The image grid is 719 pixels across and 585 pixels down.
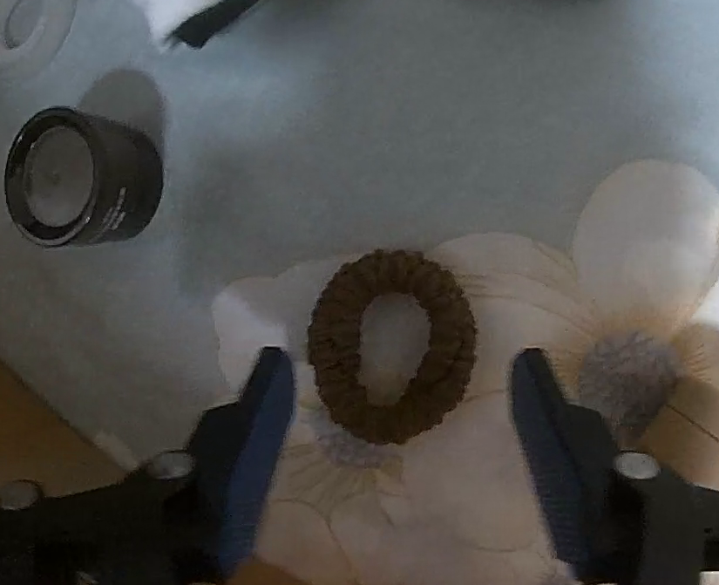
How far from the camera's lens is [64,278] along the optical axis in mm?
148

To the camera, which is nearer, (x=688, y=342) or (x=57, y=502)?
(x=57, y=502)

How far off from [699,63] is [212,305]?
0.487 feet

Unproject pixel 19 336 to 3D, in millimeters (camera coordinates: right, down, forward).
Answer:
(-113, 18, 153)

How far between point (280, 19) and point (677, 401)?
0.468 feet

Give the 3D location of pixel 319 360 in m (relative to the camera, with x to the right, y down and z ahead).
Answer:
(-0.010, 0.017, 0.132)

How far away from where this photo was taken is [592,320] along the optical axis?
0.13 meters

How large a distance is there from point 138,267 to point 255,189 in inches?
1.64

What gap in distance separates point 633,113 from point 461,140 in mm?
46

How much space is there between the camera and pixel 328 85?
130 millimetres

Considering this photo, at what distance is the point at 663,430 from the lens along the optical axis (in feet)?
0.37

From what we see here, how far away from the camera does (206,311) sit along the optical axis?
0.14m

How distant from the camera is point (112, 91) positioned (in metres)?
0.14

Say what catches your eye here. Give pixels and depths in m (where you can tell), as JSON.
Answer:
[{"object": "small black jar", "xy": [79, 177], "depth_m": 0.117}, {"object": "brown hair tie", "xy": [393, 355]}]

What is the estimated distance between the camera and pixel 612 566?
0.07 m

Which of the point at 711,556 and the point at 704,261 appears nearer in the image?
the point at 711,556

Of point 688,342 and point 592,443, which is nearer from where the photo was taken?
point 592,443

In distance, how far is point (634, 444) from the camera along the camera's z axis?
131mm
